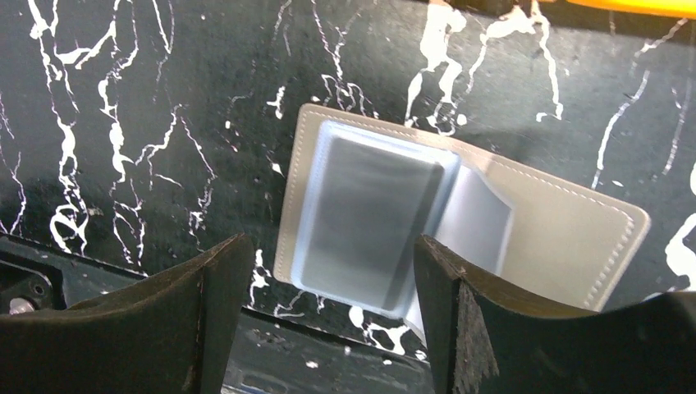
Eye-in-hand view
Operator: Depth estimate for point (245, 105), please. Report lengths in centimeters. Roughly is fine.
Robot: I'd say 19 cm.
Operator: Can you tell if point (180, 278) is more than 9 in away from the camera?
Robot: No
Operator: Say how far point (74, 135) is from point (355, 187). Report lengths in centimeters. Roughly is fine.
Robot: That's roughly 17 cm.
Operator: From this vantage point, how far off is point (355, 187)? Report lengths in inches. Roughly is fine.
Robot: It's roughly 7 in from the lens.
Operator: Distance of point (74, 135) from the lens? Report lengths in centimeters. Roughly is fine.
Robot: Around 21 cm.
